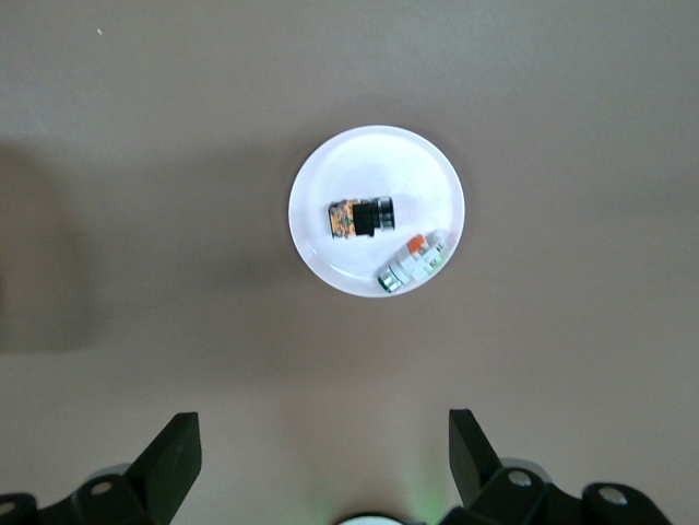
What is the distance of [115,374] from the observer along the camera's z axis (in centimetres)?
54.0

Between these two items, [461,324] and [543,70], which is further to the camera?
[461,324]

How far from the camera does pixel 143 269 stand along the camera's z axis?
0.487m

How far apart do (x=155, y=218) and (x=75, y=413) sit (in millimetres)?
313

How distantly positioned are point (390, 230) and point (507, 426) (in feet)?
1.059

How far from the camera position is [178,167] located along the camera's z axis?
444 mm

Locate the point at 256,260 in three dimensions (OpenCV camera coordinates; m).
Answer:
(-0.109, -0.004, 0.483)

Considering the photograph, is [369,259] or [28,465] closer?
[369,259]

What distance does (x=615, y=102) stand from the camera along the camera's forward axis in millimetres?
418

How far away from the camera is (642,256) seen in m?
0.477

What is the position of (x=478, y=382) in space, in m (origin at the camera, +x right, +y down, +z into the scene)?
(0.163, 0.152, 0.542)

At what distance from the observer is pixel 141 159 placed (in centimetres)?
44.1

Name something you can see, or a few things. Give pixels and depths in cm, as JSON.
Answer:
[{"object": "small white plate", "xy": [328, 258], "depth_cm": 47.6}, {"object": "orange switch", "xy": [360, 217], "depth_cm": 43.2}]

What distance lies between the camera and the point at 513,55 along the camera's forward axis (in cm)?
40.3

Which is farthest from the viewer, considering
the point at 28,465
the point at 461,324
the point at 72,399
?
the point at 28,465

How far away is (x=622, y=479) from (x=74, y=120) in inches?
32.74

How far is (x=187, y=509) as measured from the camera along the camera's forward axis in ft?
2.065

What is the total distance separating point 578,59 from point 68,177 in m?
0.535
